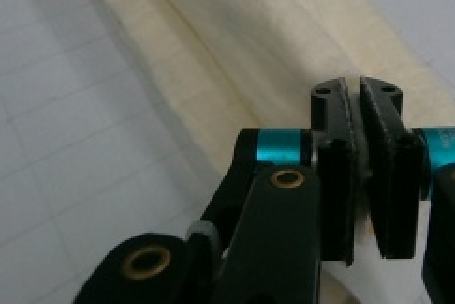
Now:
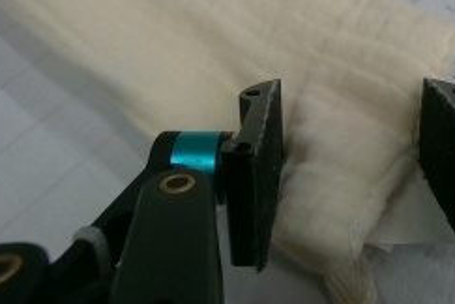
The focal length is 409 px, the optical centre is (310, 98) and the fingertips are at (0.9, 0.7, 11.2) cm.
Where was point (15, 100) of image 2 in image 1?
[97, 101]
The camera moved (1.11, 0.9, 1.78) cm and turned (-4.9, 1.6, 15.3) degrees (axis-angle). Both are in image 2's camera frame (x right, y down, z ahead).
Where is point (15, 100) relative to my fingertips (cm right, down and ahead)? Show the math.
Same point in image 1: (97, 101)
Lens distortion: small
Without the rotation = (97, 101) rotated by (4.9, -1.6, -15.3) degrees = (87, 125)
Disparity in x = 87 - 15 = 72 px
Pixels from centre = 87 - 310 = -223 px
Depth = (focal length * move right - pixels from centre * move ahead) / disparity = (409 * 1.11 - (-223) * 1.78) / 72 = (453.99 - (-396.94)) / 72 = 850.93 / 72 = 11.8 cm
Right of the camera = (x - centre x) * depth / focal length = (15 - 310) * 11.8 / 409 = -8.5 cm
Down from the camera = (y - centre y) * depth / focal length = (100 - 98) * 11.8 / 409 = 0.1 cm
Offset = (right, down, depth) - fingertips = (-8.5, 0.1, 11.8) - (0.9, 0.7, 11.2) = (-9.4, -0.6, 0.6) cm
Would closing now pinch that exact spot? no
